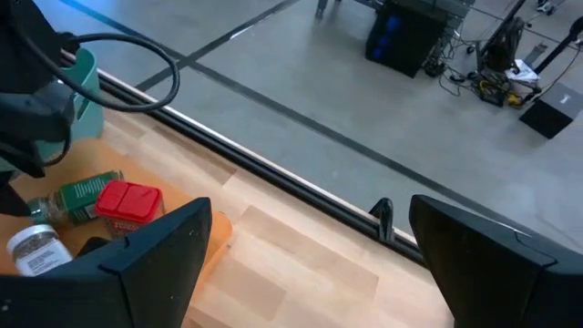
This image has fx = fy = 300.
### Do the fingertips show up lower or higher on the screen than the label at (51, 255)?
higher

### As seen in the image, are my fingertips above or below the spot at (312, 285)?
above

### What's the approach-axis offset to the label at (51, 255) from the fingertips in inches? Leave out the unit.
6.7

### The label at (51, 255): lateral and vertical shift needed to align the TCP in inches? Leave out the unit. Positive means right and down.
[-10.8, 6.1]

